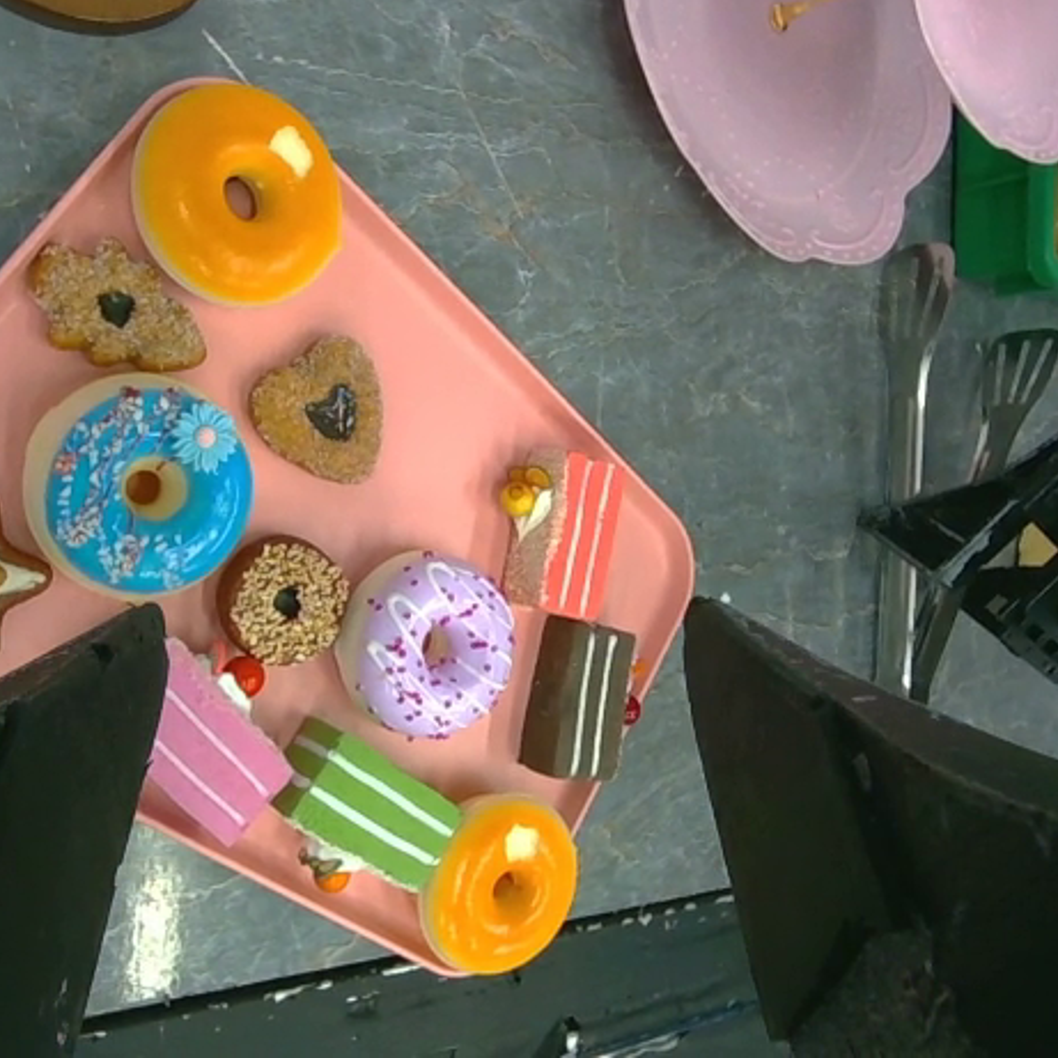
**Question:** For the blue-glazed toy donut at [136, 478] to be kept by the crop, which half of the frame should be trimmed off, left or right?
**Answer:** Right.

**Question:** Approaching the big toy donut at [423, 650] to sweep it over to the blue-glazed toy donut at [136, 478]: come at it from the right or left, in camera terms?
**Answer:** Right.

